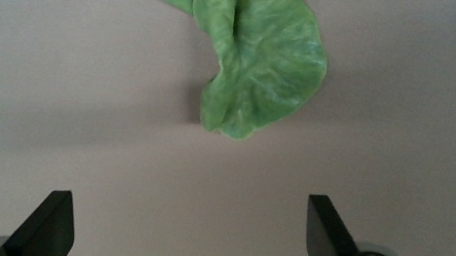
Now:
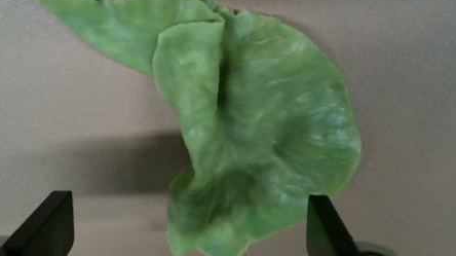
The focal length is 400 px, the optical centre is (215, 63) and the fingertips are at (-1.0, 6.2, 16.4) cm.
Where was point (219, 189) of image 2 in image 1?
[234, 87]
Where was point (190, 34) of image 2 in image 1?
out of view
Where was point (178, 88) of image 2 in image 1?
[209, 17]
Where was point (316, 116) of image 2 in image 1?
[297, 42]
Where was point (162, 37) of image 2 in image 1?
out of view
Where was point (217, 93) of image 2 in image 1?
[233, 22]
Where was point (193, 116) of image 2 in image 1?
[219, 33]
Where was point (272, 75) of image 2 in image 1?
[267, 11]
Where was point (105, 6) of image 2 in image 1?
out of view
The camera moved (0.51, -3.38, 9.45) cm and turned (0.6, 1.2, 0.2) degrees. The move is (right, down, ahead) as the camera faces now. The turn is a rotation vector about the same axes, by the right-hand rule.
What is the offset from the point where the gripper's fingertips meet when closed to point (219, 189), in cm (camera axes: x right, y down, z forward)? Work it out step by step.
Same point in image 1: (234, 87)
Lens distortion: small
Corrected for the turn = (234, 87) rotated by (-0.6, -1.2, -0.2) degrees = (226, 91)
Shift in y = 91 − 189 = -98 px
Pixels from centre = 91 − 63 = 28 px
Depth = (focal length × move down − pixels from centre × move ahead) ÷ shift = (400 × (-3.38) − 28 × 9.45) ÷ (-98) = (-1352 − 264.6) ÷ (-98) = -1616.6 ÷ (-98) = 16.5 cm
Right of the camera = (x − centre x) × depth ÷ focal length = (219 − 215) × 16.5 ÷ 400 = 0.2 cm
Down from the camera = (y − centre y) × depth ÷ focal length = (189 − 63) × 16.5 ÷ 400 = 5.2 cm
From the fingertips = (right, down, depth) − fingertips = (0.2, 5.2, 16.5) − (-1.0, 6.2, 16.4) = (1.2, -1.0, 0.1) cm
Between the fingers? yes
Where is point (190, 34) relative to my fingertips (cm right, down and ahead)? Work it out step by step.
Same point in image 1: out of view, so can't triangulate
Depth ≈ 14.8 cm
Right of the camera = (x − centre x) × depth ÷ focal length = (190 − 215) × 14.8 ÷ 400 = -0.9 cm
Down from the camera = (y − centre y) × depth ÷ focal length = (34 − 63) × 14.8 ÷ 400 = -1.1 cm
From the fingertips = (right, down, depth) − fingertips = (-0.9, -1.1, 14.8) − (-1.0, 6.2, 16.4) = (0.1, -7.3, -1.6) cm
Between the fingers? no
